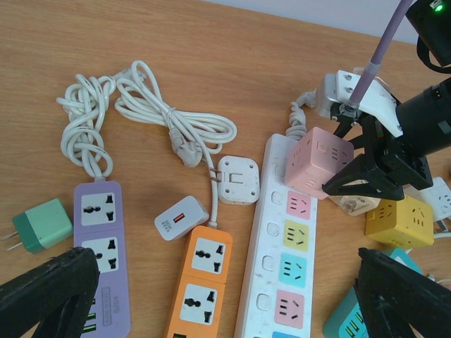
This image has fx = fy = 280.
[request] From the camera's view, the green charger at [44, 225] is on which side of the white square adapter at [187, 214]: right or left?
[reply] left
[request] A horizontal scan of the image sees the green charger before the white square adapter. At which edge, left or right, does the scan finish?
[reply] right
